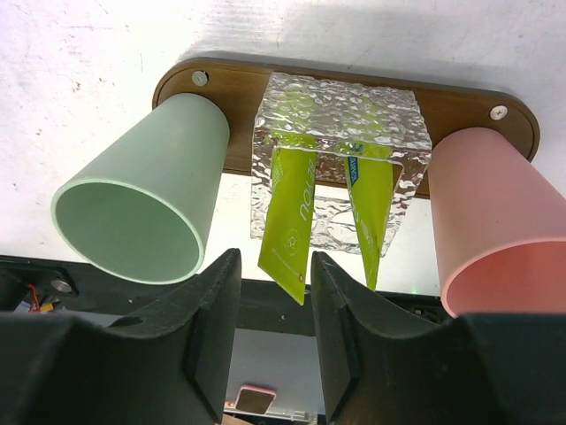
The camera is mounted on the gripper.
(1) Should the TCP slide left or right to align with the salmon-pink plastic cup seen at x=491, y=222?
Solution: Right.
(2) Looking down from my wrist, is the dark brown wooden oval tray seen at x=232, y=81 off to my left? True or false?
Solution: True.
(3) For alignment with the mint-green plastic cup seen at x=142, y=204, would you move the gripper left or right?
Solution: Left.
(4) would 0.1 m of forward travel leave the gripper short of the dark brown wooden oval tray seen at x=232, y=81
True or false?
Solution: True.
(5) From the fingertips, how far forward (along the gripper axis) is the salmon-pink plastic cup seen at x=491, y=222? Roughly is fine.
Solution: 3 cm.
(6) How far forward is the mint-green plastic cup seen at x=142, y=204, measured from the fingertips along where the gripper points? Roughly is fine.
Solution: 9 cm.
